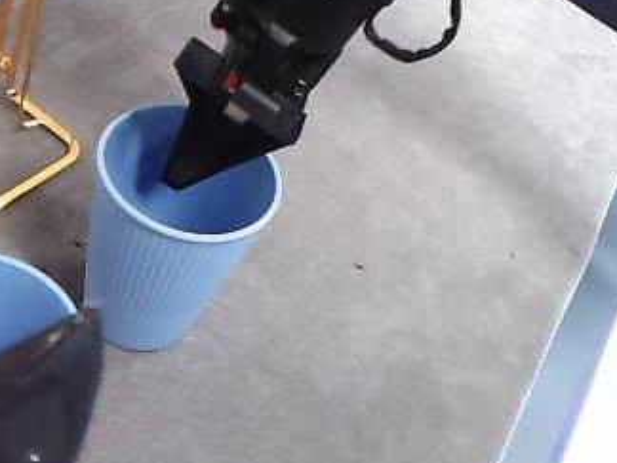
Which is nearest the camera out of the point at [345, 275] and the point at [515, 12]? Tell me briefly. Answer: That would be the point at [345, 275].
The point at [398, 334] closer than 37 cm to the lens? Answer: no
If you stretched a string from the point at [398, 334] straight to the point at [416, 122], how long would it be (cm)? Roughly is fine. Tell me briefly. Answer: Approximately 21 cm.
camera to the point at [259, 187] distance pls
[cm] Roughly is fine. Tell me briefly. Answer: Somewhere near 43 cm.
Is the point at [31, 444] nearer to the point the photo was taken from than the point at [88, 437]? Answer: yes
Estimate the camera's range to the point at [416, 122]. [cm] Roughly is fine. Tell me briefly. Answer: Roughly 67 cm.
